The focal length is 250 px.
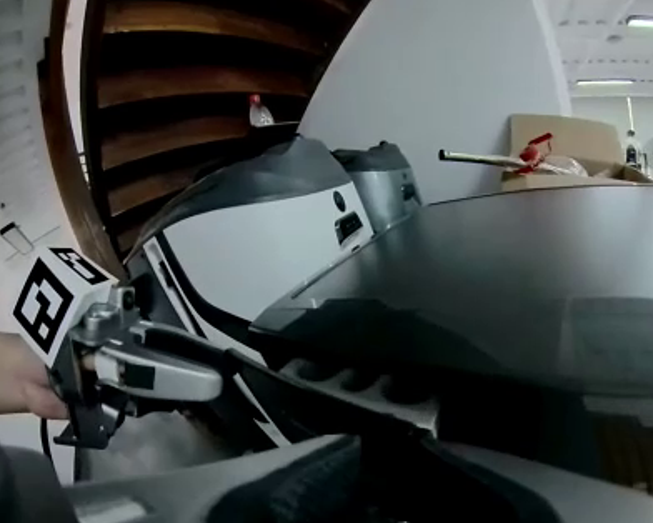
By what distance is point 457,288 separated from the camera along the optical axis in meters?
0.144

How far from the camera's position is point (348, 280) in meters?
0.237

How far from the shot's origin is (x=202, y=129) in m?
1.344

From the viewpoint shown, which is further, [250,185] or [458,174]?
[458,174]

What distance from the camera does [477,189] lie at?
1.317 metres

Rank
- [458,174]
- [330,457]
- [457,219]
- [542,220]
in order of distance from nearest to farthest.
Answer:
[330,457] → [542,220] → [457,219] → [458,174]

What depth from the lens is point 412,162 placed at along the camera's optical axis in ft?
4.852

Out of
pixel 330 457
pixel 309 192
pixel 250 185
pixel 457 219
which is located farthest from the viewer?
pixel 309 192

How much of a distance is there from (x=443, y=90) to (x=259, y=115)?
3.491ft

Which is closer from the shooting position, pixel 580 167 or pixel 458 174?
pixel 580 167

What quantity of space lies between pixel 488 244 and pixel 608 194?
0.336m

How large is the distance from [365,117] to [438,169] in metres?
0.555

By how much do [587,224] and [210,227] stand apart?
0.556 m

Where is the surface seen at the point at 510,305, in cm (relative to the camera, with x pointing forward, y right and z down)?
(11.3, 10.0, 2.1)

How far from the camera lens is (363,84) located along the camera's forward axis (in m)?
1.423

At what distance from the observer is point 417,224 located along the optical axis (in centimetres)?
39.9

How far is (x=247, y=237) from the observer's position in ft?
1.550

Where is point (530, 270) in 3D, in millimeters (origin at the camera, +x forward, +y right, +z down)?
(131, 132, 1)

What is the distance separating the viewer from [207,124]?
136.7 cm

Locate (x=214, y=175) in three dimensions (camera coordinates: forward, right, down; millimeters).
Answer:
(512, -229, -176)

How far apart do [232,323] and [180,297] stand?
0.160m

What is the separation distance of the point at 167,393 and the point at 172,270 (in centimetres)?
45.8

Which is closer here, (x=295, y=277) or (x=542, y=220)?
(x=542, y=220)
